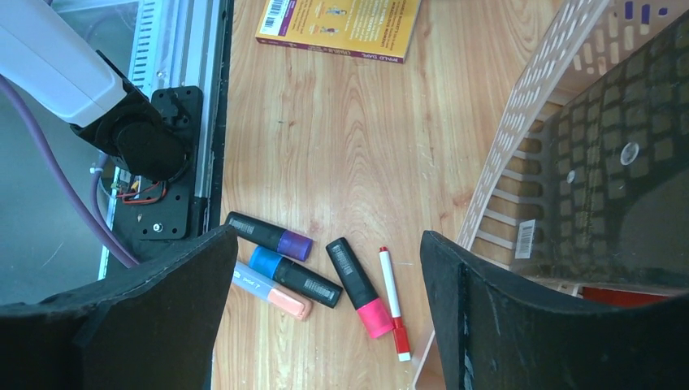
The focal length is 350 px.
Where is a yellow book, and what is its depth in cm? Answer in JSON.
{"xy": [362, 28], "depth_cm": 42.2}
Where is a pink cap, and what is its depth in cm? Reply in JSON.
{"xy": [374, 316], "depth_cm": 34.4}
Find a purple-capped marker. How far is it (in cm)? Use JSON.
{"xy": [259, 231], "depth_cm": 38.7}
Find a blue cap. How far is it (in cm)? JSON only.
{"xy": [264, 262], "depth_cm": 37.8}
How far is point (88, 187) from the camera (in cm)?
45.7
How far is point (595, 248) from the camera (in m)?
0.218
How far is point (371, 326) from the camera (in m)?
0.343
